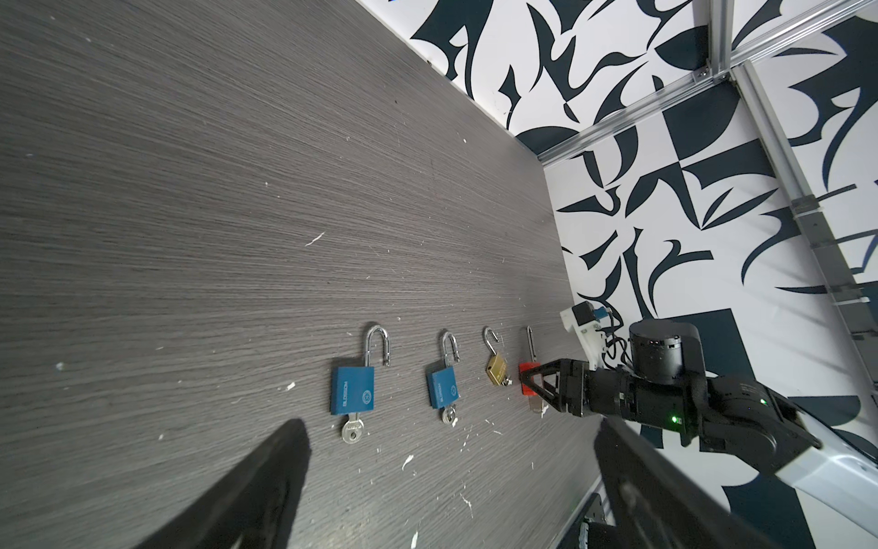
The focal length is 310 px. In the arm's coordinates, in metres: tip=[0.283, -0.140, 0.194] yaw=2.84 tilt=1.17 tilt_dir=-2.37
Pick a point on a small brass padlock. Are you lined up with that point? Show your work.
Small brass padlock: at (495, 368)
Where the gripper would land, going straight down: (238, 438)
Gap right in the picture ≈ 0.300 m
Gap up in the picture ≈ 0.076 m
Picture right, in the arm's axes = (cos(yaw), sin(yaw)) = (cos(2.84), sin(2.84)) = (-0.955, 0.297)
Picture up, in the arm's axes = (-sin(yaw), cos(yaw)) = (-0.297, -0.955)
Move = gap right × picture right + gap up × picture up = 0.300 × (-0.955, 0.297) + 0.076 × (-0.297, -0.955) = (-0.309, 0.017) m
Target = tip + move = (0.283, -0.140) + (-0.309, 0.017) = (-0.026, -0.123) m
Distance to move = √((-0.309)² + 0.017²) = 0.309 m
Lined up (within 0.02 m)? 0.309 ≥ 0.02, so no
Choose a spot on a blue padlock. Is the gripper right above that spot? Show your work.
Blue padlock: at (440, 380)
Where the gripper would land, going straight down: (238, 438)
Gap right in the picture ≈ 0.182 m
Gap up in the picture ≈ 0.049 m
Picture right, in the arm's axes = (cos(yaw), sin(yaw)) = (cos(2.84), sin(2.84)) = (-0.955, 0.297)
Picture up, in the arm's axes = (-sin(yaw), cos(yaw)) = (-0.297, -0.955)
Move = gap right × picture right + gap up × picture up = 0.182 × (-0.955, 0.297) + 0.049 × (-0.297, -0.955) = (-0.188, 0.007) m
Target = tip + move = (0.283, -0.140) + (-0.188, 0.007) = (0.095, -0.133) m
Distance to move = √((-0.188)² + 0.007²) = 0.188 m
Lined up (within 0.02 m)? 0.188 ≥ 0.02, so no
